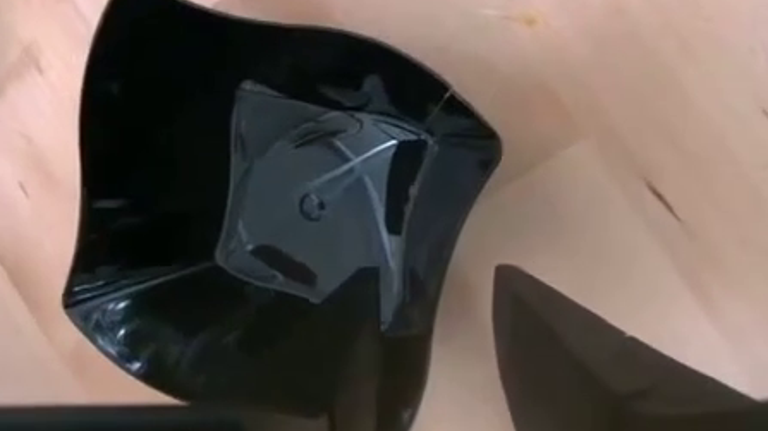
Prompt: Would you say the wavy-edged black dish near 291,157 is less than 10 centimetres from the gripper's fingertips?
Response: yes

